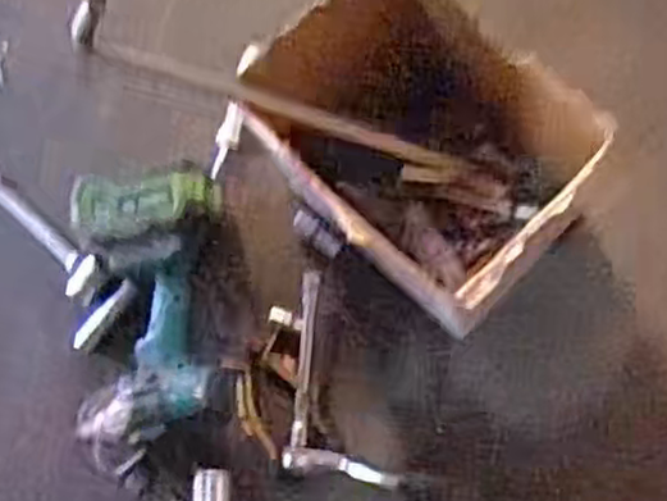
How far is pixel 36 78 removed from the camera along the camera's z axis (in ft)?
3.608

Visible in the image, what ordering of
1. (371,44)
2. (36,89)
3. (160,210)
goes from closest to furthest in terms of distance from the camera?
(371,44) < (160,210) < (36,89)

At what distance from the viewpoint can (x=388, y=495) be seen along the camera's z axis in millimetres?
967

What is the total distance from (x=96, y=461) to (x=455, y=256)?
0.419m

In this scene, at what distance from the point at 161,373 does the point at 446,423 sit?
0.935 ft

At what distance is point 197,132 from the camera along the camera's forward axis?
1091mm

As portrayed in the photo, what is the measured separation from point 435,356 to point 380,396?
0.227 feet

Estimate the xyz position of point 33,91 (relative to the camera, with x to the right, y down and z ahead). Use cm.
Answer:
(-32.9, -17.6, 109.1)

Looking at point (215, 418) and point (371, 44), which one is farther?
point (215, 418)

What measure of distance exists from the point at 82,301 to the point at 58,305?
2.8 centimetres

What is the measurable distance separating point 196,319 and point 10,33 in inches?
16.37

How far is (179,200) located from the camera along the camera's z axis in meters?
0.962

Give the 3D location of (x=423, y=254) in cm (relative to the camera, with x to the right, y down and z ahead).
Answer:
(9.2, 0.4, 97.9)

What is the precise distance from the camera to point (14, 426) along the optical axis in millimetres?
1068

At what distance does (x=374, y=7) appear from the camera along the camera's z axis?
2.627ft

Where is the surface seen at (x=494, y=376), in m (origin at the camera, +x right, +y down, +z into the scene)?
(0.167, 0.130, 0.987)

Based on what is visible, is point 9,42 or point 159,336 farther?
point 9,42

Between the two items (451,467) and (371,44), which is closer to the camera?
(371,44)

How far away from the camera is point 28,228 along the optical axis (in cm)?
106.4

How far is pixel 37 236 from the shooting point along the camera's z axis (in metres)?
1.062

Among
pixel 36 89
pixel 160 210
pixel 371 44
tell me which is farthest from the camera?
pixel 36 89

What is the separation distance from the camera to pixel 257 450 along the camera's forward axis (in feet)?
3.211

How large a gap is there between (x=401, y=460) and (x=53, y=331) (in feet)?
1.282
